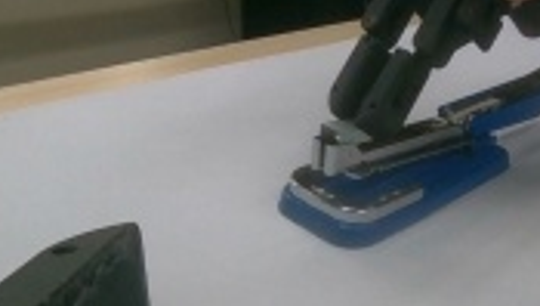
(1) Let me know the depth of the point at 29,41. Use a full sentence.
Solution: Relative to the camera, the point at 29,41 sits at a depth of 164.6 centimetres.
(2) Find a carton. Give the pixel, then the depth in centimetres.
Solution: I don't see any carton in this image.
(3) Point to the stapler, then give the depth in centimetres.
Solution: 411,168, 32.8 centimetres
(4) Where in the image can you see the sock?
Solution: I can't find the sock in this picture.
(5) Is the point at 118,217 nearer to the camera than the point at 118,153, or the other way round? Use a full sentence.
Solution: Of the point at 118,153 and the point at 118,217, the lower depth value goes to the point at 118,217.
